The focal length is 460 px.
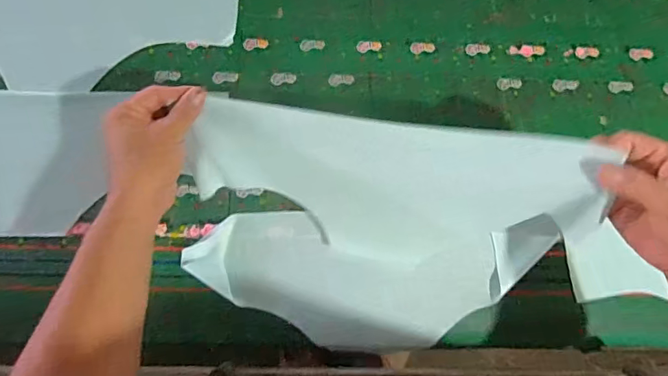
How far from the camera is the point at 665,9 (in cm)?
68.1

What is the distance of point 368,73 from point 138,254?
0.367 metres

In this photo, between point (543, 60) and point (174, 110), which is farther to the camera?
point (543, 60)

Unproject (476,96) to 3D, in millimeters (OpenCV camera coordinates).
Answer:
(189, -122, 623)

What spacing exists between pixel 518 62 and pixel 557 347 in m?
0.366

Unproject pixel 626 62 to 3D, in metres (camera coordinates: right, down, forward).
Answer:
(0.405, -0.175, 0.659)

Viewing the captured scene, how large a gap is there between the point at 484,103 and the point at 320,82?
220 mm

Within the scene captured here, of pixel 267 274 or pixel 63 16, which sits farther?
pixel 63 16

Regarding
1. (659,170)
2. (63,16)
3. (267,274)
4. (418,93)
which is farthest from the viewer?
(63,16)

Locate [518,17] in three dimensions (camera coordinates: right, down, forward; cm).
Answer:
(25.7, -24.0, 65.4)

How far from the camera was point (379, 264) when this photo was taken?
1.803ft

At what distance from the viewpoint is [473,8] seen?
25.74 inches

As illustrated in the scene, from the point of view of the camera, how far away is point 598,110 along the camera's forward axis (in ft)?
2.103

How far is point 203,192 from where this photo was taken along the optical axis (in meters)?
0.497

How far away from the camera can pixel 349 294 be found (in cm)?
54.8

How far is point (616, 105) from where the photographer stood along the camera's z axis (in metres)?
0.642

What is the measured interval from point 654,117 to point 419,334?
17.04 inches

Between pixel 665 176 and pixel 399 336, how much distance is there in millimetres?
307

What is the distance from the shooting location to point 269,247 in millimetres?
545

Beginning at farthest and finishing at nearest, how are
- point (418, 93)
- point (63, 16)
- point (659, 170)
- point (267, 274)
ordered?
1. point (63, 16)
2. point (418, 93)
3. point (267, 274)
4. point (659, 170)

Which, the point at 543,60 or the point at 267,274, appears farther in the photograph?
the point at 543,60

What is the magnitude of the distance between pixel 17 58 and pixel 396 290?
0.684 metres

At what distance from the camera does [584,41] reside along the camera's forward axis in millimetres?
653
